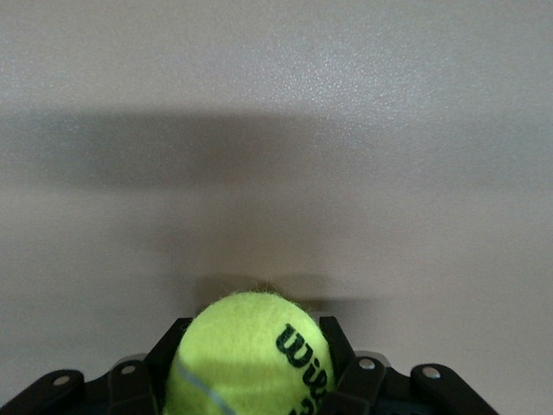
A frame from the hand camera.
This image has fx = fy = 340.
**Question:** How far is the tennis ball located at (251,362) from where the picture was taken?
**Answer:** roughly 10.8 centimeters

**Question:** what is distance of the spot at (507,293) to the camera
**Answer:** roughly 15.2 centimeters

**Question:** What is the depth value of the spot at (147,345)?
**Answer:** roughly 15.3 centimeters

**Question:** Estimate how far from the lens the spot at (260,118) is.
**Answer:** roughly 12.8 centimeters

**Question:** How far is it from the tennis ball located at (251,362) over to the spot at (176,72)?
**Answer:** roughly 10.5 centimeters

